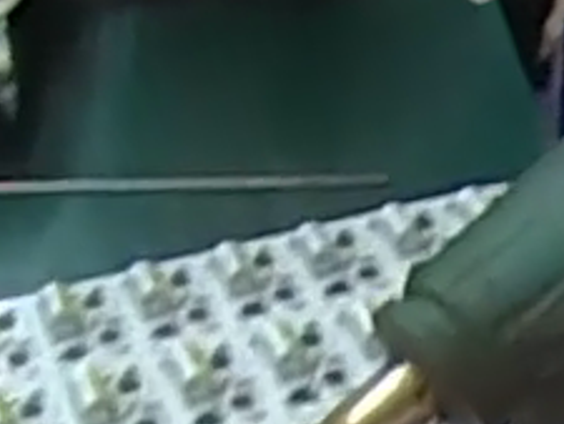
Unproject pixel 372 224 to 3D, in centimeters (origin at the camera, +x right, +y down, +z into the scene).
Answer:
(2.4, 0.3, 40.7)

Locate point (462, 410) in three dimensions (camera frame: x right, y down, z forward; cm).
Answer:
(2.7, 3.0, 22.9)

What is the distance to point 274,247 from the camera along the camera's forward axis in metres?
0.399

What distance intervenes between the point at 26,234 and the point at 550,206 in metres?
0.225

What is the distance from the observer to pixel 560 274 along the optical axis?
0.725 ft

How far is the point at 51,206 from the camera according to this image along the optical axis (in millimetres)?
426

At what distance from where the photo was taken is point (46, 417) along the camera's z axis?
34.6 centimetres

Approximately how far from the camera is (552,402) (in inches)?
9.02

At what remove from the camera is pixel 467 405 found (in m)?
0.229

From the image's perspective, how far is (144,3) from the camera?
0.531 m

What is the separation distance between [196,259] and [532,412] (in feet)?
0.585

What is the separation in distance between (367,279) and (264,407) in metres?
0.054

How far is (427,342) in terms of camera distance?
8.89 inches

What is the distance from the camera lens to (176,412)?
34.4 centimetres

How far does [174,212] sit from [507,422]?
0.676 ft

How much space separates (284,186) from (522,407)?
20.4 centimetres

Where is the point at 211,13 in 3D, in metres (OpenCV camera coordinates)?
(-0.025, -0.070, 0.533)
